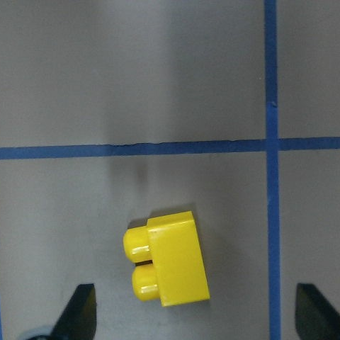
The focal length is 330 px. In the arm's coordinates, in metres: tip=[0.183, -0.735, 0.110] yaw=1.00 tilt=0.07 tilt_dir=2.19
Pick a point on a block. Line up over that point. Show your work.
Block: at (169, 259)
Where the gripper would land: (187, 243)
Gap right in the image ≈ -0.014 m
Gap up in the image ≈ -0.012 m
Image right, in the arm's axes = (cos(yaw), sin(yaw)) = (cos(1.00), sin(1.00)) = (0.540, 0.841)
Image up, in the arm's axes = (-sin(yaw), cos(yaw)) = (-0.841, 0.540)
Move = gap right * image right + gap up * image up = -0.014 * (0.540, 0.841) + (-0.012) * (-0.841, 0.540) = (0.003, -0.018) m
Target = tip + move = (0.183, -0.735) + (0.003, -0.018) = (0.186, -0.753) m
Length of the move = sqrt(0.003^2 + (-0.018)^2) = 0.018 m
Lined up before the move (within 0.02 m)? 0.018 < 0.02, so yes
